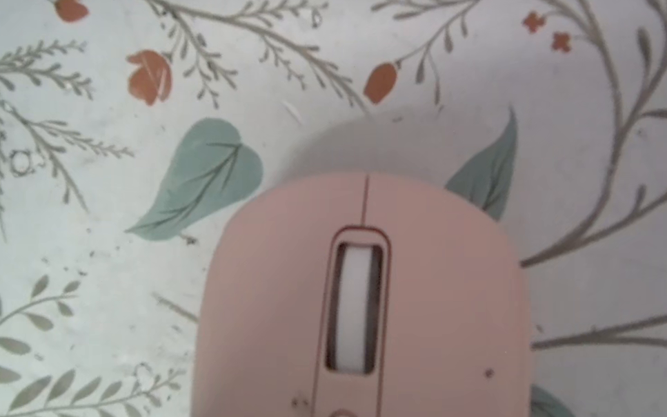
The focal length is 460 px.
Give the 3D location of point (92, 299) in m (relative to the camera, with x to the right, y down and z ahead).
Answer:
(-0.058, 0.020, 0.114)

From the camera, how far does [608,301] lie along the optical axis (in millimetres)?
95

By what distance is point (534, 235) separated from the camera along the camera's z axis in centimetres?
9.6

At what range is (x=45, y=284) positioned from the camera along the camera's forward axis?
0.379 ft

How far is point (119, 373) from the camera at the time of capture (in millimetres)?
114

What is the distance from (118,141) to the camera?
0.361 ft

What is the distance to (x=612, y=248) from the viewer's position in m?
0.094

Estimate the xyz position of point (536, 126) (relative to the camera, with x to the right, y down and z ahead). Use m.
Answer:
(0.042, -0.016, 0.095)

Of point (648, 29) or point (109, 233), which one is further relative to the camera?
point (109, 233)

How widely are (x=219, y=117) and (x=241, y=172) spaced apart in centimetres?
1.3

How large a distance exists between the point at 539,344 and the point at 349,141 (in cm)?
5.7

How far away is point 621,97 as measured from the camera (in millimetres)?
92

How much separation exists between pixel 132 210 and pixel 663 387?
0.122 m

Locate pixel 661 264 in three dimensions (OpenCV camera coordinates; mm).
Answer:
(67, 11, 93)

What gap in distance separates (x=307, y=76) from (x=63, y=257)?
7.2 centimetres

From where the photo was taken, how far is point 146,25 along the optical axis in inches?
4.22

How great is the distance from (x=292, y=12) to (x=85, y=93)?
0.052m

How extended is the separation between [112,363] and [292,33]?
3.33 inches

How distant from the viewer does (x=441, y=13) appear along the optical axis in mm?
97
